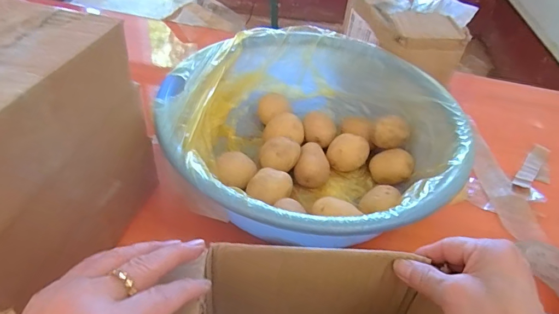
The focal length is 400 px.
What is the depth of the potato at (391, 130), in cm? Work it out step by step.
Endpoints: (372, 132), (410, 132)
True size ≈ 4.7 cm
Apparent size = 410 - 372 = 38 px
Depth = focal length × true size / apparent size = 400 × 4.7 / 38 = 49.5 cm
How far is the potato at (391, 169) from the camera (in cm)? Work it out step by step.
Endpoints: (368, 166), (414, 166)
True size ≈ 5.8 cm
Apparent size = 414 - 368 = 46 px
Depth = focal length × true size / apparent size = 400 × 5.8 / 46 = 50.4 cm
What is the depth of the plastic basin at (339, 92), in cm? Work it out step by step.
Endpoints: (156, 136), (473, 136)
True size ≈ 37.5 cm
Apparent size = 473 - 156 = 317 px
Depth = focal length × true size / apparent size = 400 × 37.5 / 317 = 47.3 cm
